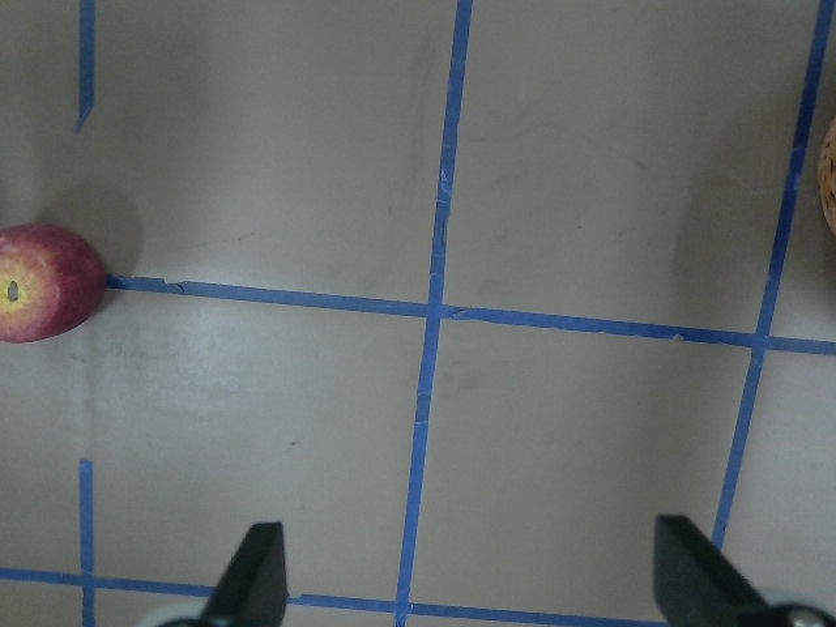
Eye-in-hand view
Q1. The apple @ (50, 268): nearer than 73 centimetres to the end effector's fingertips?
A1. Yes.

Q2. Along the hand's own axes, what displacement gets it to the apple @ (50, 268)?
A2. Left 23.7 centimetres / up 6.2 centimetres / forward 21.4 centimetres.

